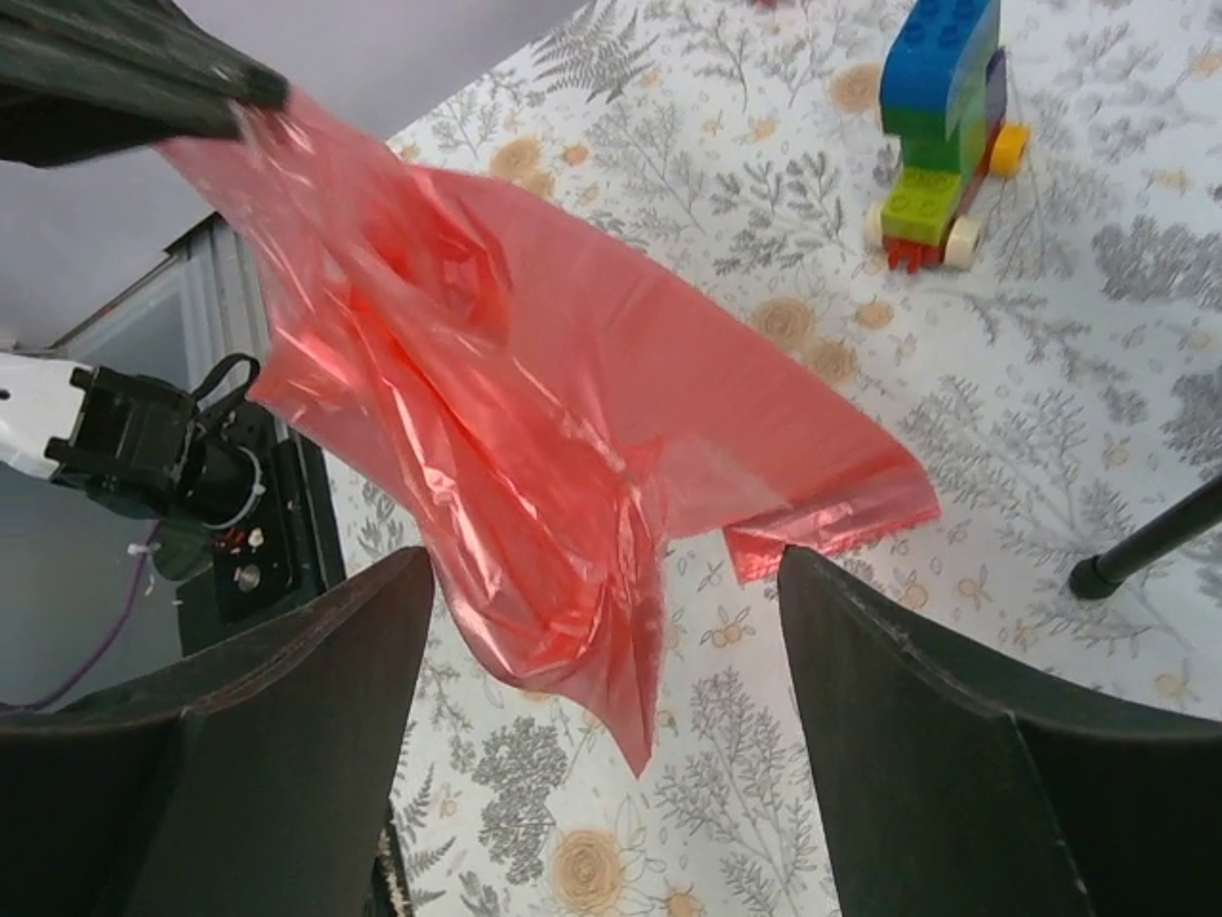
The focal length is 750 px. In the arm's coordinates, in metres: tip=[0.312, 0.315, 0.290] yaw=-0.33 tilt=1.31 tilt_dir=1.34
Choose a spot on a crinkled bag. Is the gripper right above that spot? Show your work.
Crinkled bag: at (562, 457)
Where the gripper would land: (649, 595)
Offset right in the picture ≈ -0.013 m
Offset up in the picture ≈ 0.028 m
Picture right, in the arm's axes = (cos(yaw), sin(yaw)) = (cos(-0.33), sin(-0.33)) = (0.946, -0.324)
Picture up, in the arm's axes = (-sin(yaw), cos(yaw)) = (0.324, 0.946)
Move = offset right × picture right + offset up × picture up = -0.013 × (0.946, -0.324) + 0.028 × (0.324, 0.946) = (-0.003, 0.031) m
New position = tip + move = (0.312, 0.315) + (-0.003, 0.031) = (0.309, 0.346) m
Length of the move = √((-0.003)² + 0.031²) = 0.031 m
Lined up (within 0.02 m)? 0.031 ≥ 0.02, so no
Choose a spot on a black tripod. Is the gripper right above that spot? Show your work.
Black tripod: at (1100, 574)
Where the gripper would land: (649, 595)
Offset right in the picture ≈ 0.138 m
Offset up in the picture ≈ 0.047 m
Picture right, in the arm's axes = (cos(yaw), sin(yaw)) = (cos(-0.33), sin(-0.33)) = (0.946, -0.324)
Picture up, in the arm's axes = (-sin(yaw), cos(yaw)) = (0.324, 0.946)
Move = offset right × picture right + offset up × picture up = 0.138 × (0.946, -0.324) + 0.047 × (0.324, 0.946) = (0.146, 0.000) m
New position = tip + move = (0.312, 0.315) + (0.146, 0.000) = (0.458, 0.315) m
Length of the move = √(0.146² + 0.000²) = 0.146 m
Lined up (within 0.02 m)? 0.146 ≥ 0.02, so no
